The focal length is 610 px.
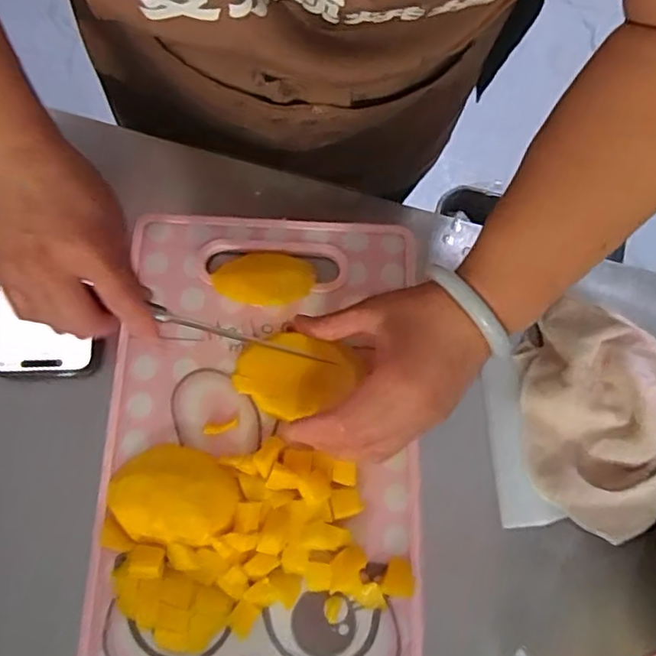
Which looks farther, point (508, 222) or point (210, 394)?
point (210, 394)

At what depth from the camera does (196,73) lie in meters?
0.44

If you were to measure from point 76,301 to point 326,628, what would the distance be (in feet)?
0.89

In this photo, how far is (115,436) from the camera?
44.0 cm

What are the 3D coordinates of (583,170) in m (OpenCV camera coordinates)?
(0.149, -0.094, 0.361)

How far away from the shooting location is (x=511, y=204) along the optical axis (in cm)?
38.7

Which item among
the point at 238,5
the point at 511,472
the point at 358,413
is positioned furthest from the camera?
the point at 511,472

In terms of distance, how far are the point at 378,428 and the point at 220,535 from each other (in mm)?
132

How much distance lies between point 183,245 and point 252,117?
0.12 m

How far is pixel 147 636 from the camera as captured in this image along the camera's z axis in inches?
16.34

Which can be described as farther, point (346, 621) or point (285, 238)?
point (285, 238)

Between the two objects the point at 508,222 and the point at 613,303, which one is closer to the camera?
the point at 508,222

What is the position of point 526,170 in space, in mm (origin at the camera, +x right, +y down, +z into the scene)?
(125, -100, 386)

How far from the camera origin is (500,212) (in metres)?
0.39

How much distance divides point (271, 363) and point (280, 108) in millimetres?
192

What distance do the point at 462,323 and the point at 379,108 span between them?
0.19 metres

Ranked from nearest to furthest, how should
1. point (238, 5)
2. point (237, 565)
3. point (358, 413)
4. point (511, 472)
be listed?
point (238, 5), point (358, 413), point (237, 565), point (511, 472)

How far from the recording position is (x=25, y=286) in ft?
1.19

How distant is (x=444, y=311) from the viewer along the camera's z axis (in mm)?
384

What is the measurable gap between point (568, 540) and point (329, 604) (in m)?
0.27

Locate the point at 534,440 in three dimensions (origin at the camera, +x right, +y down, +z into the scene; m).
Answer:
(0.154, 0.083, 0.480)

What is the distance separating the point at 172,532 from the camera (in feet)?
1.35

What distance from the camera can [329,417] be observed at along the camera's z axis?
0.38 meters
